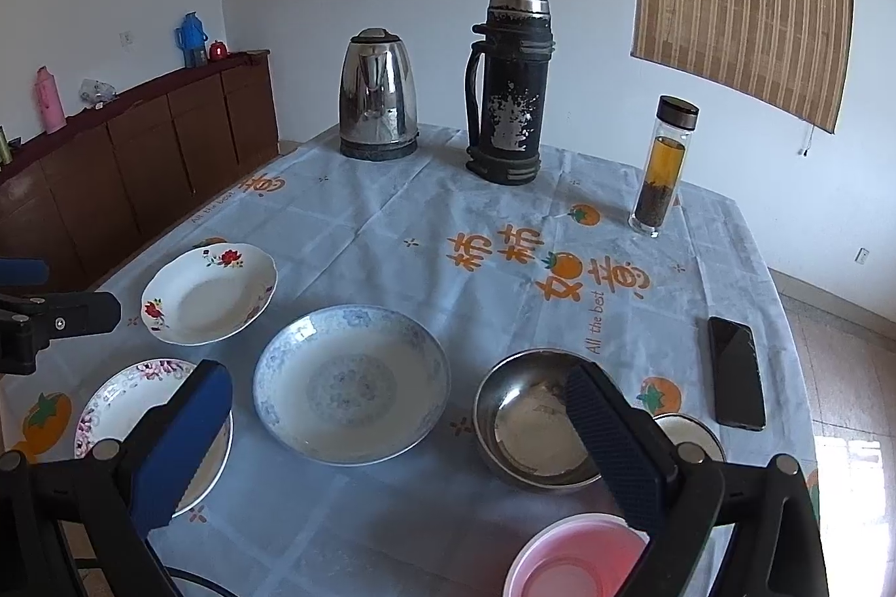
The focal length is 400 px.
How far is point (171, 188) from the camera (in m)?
2.030
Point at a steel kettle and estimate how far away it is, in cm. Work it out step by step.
Position in the image: (377, 94)
Edges: (339, 94), (415, 94)
Size in the image = 415 - 339 = 76 px
Actual size ≈ 14.8 cm
Distance = focal length × actual size / size in the image = 400 × 14.8 / 76 = 77.9 cm
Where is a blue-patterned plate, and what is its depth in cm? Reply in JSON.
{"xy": [351, 384], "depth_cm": 36.5}
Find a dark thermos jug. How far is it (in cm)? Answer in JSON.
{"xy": [515, 47], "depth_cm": 54.2}
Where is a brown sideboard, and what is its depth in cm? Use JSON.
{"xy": [89, 191], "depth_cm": 155.6}
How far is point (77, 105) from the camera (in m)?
1.665
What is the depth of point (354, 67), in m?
0.691
